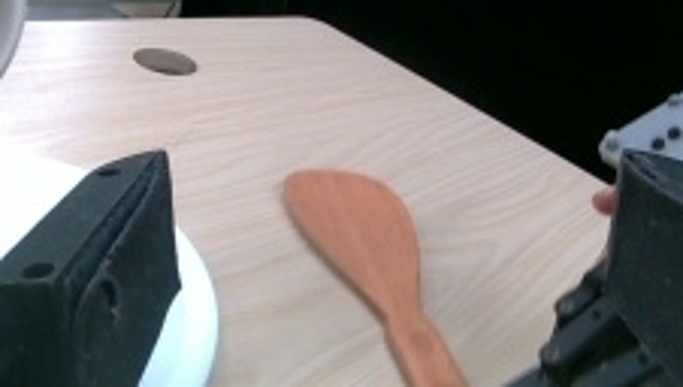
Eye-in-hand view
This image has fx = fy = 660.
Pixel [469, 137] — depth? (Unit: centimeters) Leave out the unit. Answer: 54.2
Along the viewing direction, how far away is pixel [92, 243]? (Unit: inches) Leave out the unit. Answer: 3.0
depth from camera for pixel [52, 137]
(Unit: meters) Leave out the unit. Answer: 0.362
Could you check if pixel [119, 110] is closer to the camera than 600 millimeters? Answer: yes
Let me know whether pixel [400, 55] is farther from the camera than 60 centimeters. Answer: yes
